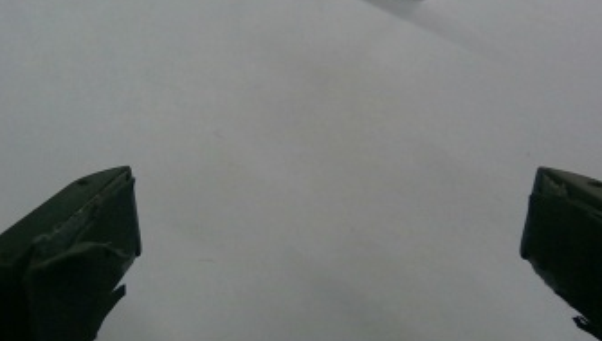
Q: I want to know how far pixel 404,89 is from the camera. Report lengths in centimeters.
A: The camera is separated from pixel 404,89 by 21.3 centimeters.
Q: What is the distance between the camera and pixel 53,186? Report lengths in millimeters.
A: The range from the camera to pixel 53,186 is 184 millimeters.
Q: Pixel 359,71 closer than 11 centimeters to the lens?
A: Nope.
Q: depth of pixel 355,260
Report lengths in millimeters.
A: Along the camera's viewing axis, pixel 355,260 is 170 millimeters out.
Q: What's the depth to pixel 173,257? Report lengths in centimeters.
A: Along the camera's viewing axis, pixel 173,257 is 16.9 centimeters out.
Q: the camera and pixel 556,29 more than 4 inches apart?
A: Yep.
